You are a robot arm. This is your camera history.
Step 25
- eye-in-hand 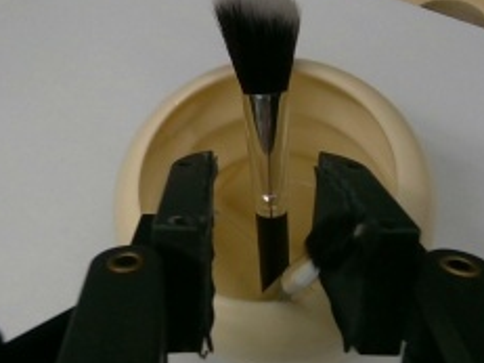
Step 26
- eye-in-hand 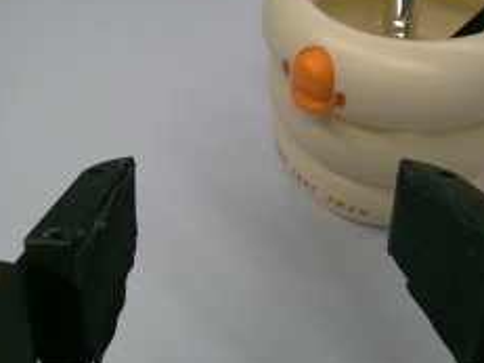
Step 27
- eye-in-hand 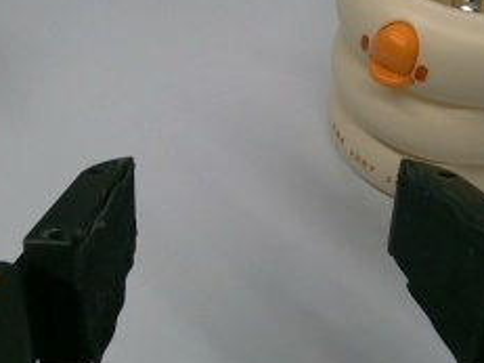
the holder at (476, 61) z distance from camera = 5.5 in
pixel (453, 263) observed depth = 3.1 in
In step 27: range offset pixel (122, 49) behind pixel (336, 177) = 3.0 in
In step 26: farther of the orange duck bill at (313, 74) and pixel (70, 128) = pixel (70, 128)
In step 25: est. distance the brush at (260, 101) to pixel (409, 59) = 6.1 in
